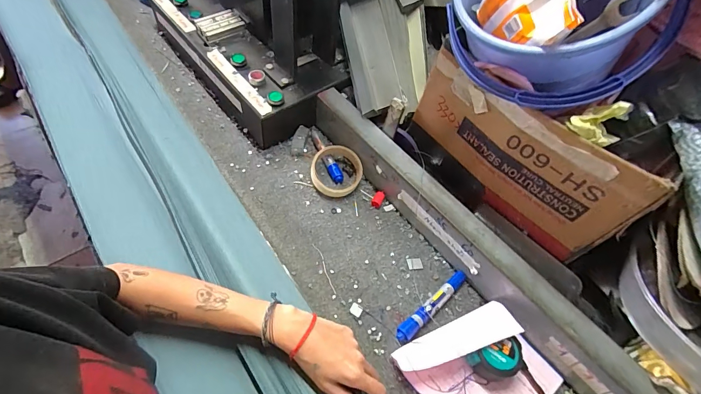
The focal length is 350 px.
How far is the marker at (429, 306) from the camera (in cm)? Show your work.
Edge pixels: (464, 273), (397, 340)
Physical size across the view ≈ 13.1 cm
Apparent size = √((464 - 397)² + (340 - 273)²) = 95 px
Depth = focal length · physical size / apparent size = 350 · 13.1 / 95 = 48.3 cm
